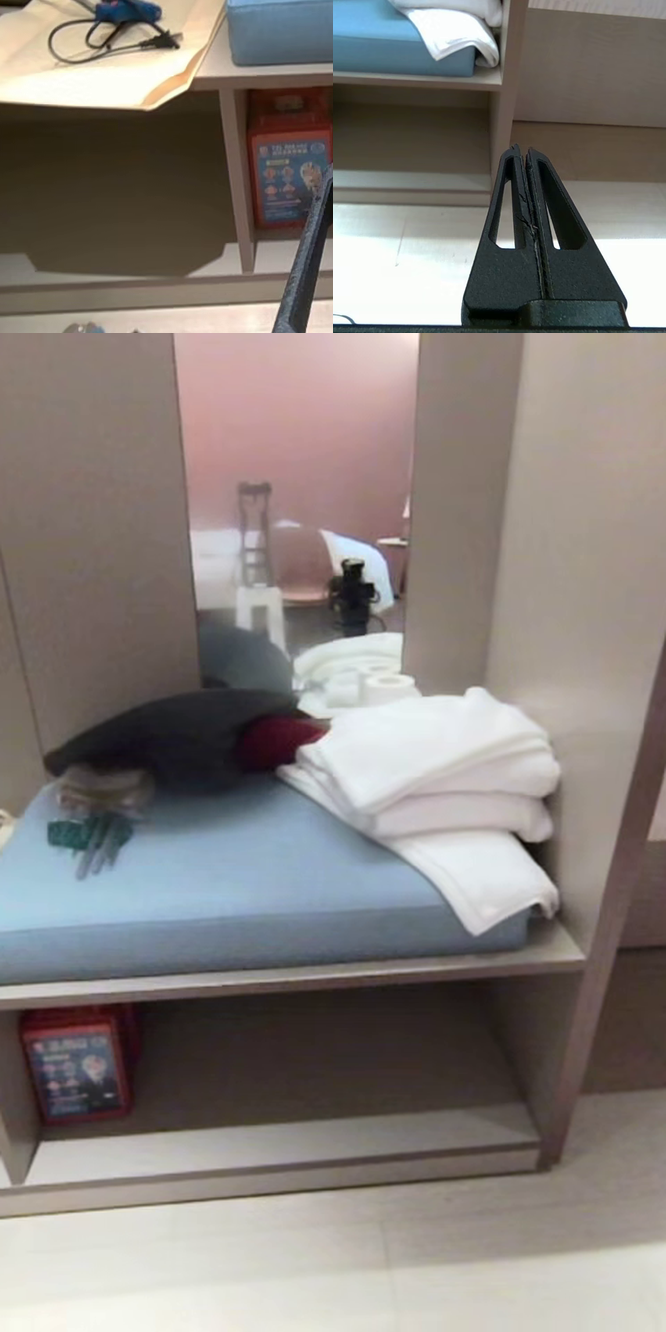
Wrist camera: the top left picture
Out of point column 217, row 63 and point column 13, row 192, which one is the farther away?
Point column 13, row 192

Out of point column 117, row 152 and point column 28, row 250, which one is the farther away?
Point column 117, row 152

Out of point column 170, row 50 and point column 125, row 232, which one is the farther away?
Point column 125, row 232

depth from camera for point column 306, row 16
25 inches

